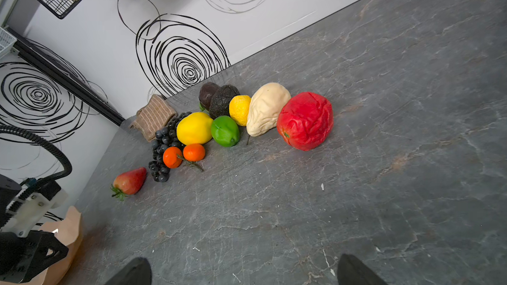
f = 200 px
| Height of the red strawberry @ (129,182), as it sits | 2 inches |
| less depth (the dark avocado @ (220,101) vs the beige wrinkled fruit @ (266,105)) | The beige wrinkled fruit |
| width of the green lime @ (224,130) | 2 inches |
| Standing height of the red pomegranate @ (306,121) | 3 inches |
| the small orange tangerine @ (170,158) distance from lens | 17 inches |
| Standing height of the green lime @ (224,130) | 2 inches |
